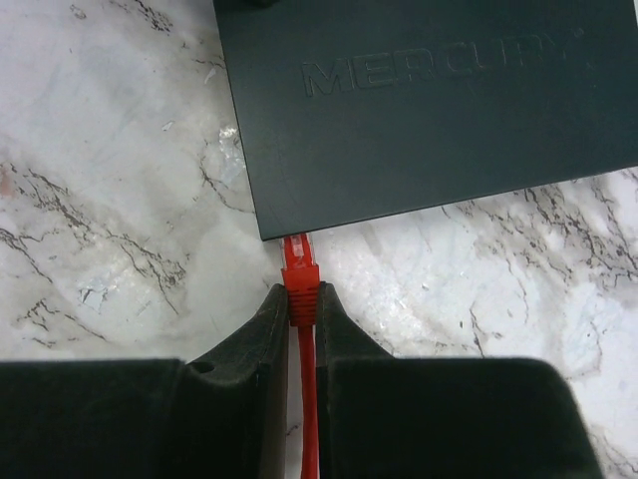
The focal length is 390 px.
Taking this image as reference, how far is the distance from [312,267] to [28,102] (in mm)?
119

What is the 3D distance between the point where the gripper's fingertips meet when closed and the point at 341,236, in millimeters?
27

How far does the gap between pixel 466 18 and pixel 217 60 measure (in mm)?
94

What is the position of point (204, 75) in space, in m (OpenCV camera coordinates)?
(-0.045, -0.064, 0.150)

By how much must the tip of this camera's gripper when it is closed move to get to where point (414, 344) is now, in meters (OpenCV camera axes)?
(0.045, 0.023, 0.014)

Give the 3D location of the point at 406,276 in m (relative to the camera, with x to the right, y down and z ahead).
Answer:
(0.035, 0.015, 0.162)

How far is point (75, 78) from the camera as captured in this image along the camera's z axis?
0.142 metres

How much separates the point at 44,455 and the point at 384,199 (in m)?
0.117

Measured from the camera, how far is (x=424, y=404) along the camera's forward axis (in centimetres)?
3.2

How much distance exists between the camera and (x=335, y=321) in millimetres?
103

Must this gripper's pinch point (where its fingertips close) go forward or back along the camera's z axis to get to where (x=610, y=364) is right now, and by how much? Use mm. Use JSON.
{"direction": "forward", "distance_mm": 29}

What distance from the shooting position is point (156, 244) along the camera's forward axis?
147 millimetres

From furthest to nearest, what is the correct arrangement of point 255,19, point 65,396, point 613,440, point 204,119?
point 613,440
point 204,119
point 255,19
point 65,396

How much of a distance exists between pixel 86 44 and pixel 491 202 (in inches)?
6.77

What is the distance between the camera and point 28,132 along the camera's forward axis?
0.459 feet

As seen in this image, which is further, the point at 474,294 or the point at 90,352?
the point at 474,294

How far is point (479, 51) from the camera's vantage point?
0.141m

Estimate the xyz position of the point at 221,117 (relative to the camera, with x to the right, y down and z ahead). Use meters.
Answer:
(-0.039, -0.048, 0.151)

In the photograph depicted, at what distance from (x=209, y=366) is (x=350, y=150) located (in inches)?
3.37

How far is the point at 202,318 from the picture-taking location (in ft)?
0.490

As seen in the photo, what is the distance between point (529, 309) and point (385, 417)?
16.6 centimetres

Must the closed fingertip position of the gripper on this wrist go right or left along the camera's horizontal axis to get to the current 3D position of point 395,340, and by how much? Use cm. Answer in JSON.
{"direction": "right", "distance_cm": 3.6}

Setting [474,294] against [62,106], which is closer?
[62,106]

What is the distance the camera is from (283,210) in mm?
130

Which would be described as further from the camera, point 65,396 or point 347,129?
point 347,129

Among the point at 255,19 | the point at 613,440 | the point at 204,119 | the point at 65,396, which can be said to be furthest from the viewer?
the point at 613,440

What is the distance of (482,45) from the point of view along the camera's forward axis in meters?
0.141
